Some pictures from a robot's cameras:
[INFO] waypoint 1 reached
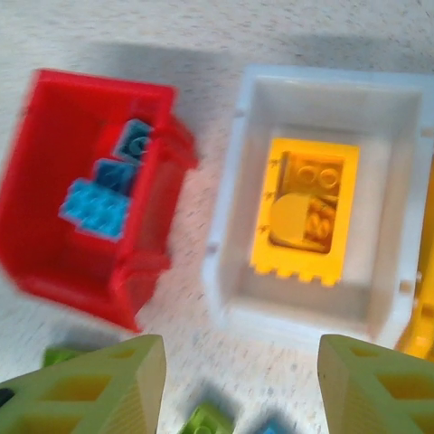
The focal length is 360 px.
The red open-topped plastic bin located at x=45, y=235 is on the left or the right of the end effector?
Left
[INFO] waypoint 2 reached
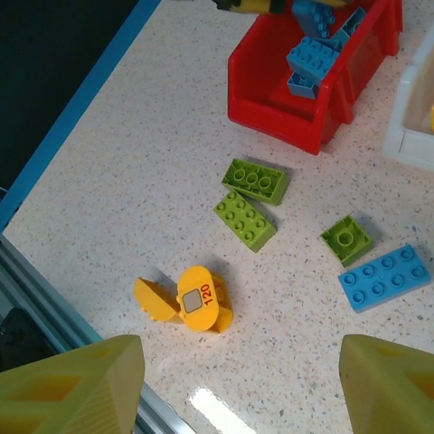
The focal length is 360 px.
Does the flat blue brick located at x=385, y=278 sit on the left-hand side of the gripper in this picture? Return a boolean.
False
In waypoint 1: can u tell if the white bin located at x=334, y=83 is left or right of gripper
Right
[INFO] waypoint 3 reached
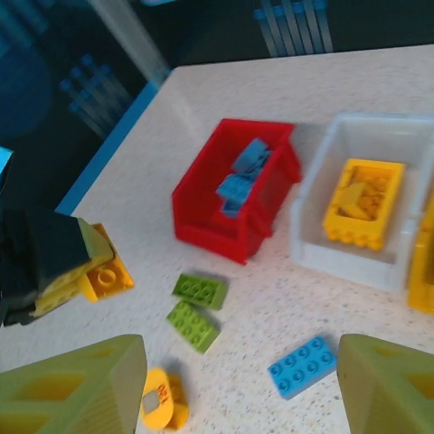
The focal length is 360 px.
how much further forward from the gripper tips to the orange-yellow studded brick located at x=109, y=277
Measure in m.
0.155 m
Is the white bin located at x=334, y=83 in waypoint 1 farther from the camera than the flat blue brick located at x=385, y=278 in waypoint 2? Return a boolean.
False
